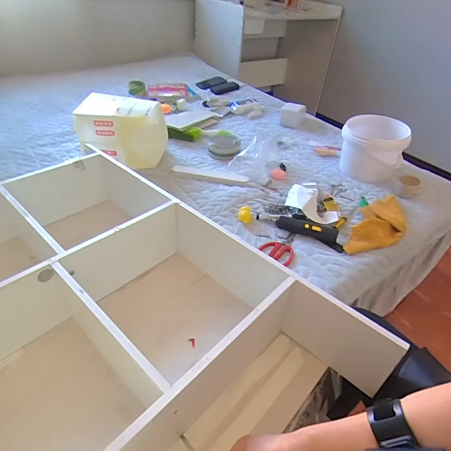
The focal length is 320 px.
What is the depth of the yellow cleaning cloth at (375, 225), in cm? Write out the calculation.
Opposite edges: (343, 246), (406, 221)
Real size ≈ 18.2 cm
Size in the image = √((406 - 343)² + (246 - 221)²) = 68 px
Distance from the camera = focal length · real size / size in the image = 320 · 18.2 / 68 = 85.6 cm
